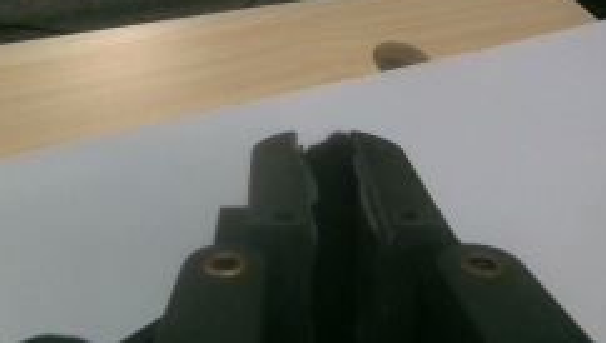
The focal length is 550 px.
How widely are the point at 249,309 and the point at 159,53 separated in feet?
1.01

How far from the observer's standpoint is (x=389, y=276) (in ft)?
0.26

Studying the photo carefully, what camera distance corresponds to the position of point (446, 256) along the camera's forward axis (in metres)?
0.07

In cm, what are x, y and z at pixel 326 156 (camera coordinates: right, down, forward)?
(0.5, -0.3, 11.3)

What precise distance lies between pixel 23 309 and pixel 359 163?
172 mm

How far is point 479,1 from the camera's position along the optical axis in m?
0.49

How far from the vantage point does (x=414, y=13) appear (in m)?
0.45

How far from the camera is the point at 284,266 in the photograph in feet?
0.26

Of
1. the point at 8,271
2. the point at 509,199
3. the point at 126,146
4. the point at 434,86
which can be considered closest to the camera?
the point at 8,271

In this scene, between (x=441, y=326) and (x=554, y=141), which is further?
(x=554, y=141)

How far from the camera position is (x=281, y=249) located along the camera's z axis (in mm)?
80

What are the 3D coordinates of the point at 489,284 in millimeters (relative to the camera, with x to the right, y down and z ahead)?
(23, 14, 69)

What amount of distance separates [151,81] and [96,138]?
7.5cm

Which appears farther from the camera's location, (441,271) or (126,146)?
(126,146)

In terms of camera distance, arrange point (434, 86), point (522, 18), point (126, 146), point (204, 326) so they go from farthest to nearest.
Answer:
point (522, 18), point (434, 86), point (126, 146), point (204, 326)

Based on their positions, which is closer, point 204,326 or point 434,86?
point 204,326

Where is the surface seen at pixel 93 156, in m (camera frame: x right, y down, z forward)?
(-0.103, -0.007, 0.261)

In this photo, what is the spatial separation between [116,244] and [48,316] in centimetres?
4.0

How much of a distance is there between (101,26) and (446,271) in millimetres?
1355

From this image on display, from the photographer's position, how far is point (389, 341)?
8.4cm

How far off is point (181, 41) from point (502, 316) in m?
0.33

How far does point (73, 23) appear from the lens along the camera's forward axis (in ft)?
4.11

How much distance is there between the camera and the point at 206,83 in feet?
1.12
